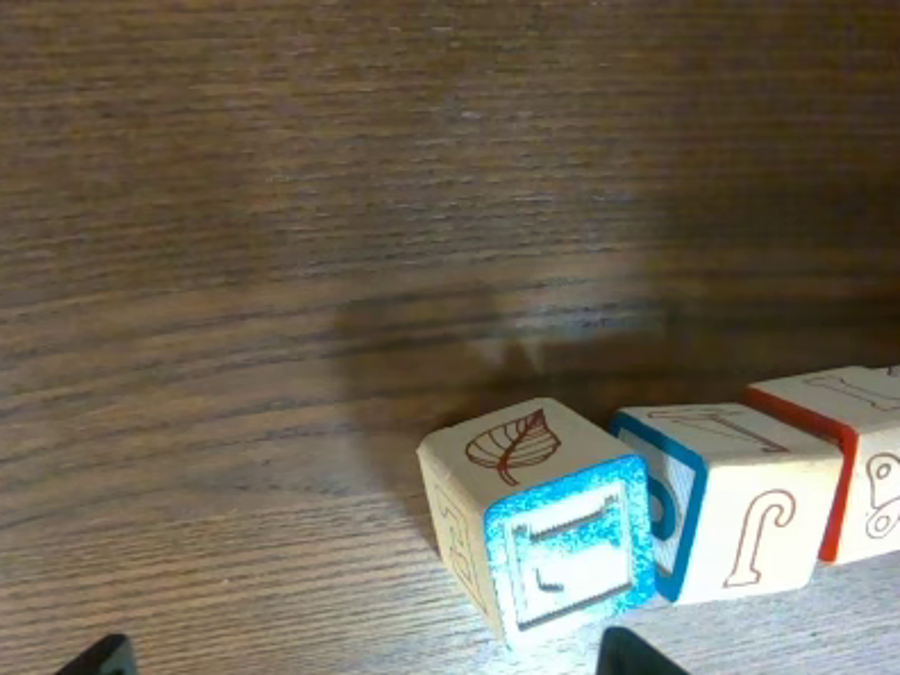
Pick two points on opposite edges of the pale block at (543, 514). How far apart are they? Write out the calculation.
Physical size ≈ 4.1 cm
Edge pixels: (514, 408), (575, 626)
Apparent size = √((575 − 514)² + (626 − 408)²) = 226 px
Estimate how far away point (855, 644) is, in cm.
20.3
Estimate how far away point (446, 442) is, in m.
0.14
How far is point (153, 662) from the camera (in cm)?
14.4
